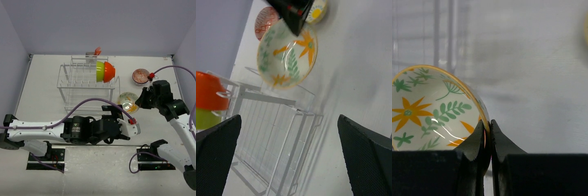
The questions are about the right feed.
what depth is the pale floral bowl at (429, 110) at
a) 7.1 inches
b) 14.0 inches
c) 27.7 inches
a

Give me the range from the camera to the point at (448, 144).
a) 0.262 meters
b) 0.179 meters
b

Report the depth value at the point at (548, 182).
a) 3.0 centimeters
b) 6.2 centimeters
a

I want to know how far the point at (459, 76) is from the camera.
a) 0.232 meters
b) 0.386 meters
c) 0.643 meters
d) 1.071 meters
b

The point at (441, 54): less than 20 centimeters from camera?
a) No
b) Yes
a

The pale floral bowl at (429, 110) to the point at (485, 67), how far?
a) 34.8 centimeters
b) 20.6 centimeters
b

